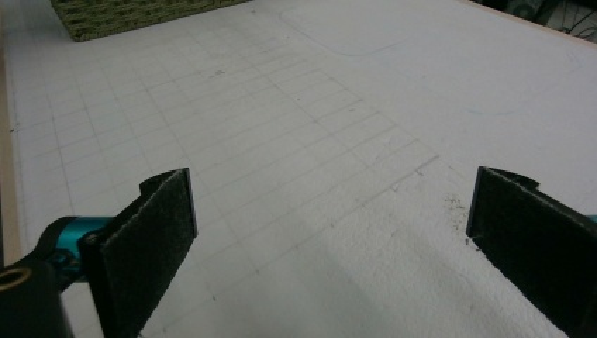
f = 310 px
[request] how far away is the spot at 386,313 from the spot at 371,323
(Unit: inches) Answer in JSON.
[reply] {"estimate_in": 0.3}
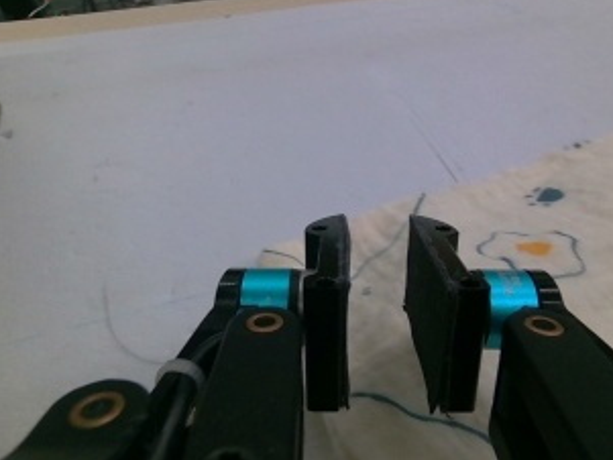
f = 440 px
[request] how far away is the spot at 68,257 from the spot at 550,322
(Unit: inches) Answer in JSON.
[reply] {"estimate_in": 6.3}
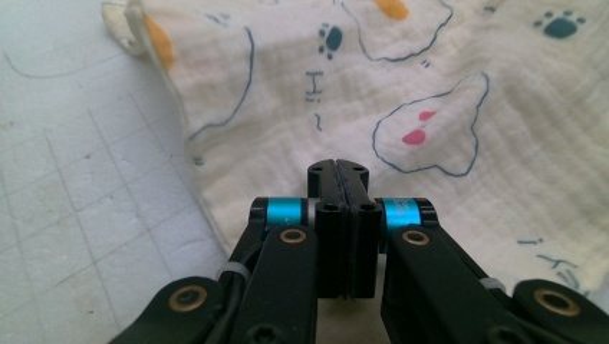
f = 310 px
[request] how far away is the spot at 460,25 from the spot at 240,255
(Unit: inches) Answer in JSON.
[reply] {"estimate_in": 7.0}
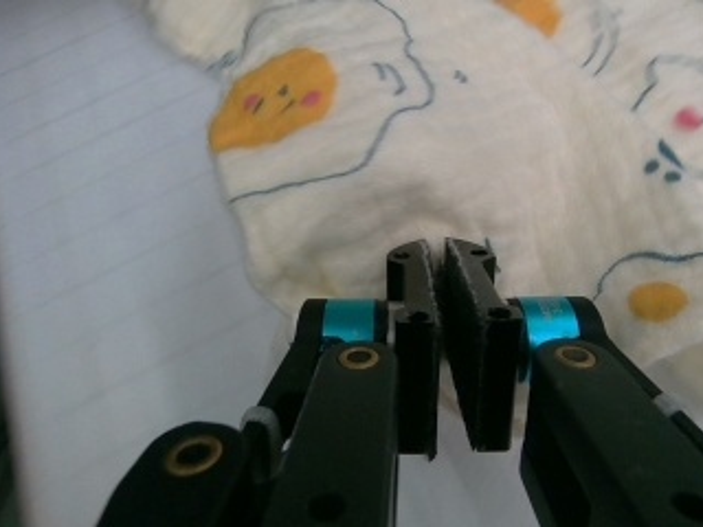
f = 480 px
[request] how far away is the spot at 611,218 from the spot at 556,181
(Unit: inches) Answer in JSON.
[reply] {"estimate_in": 0.7}
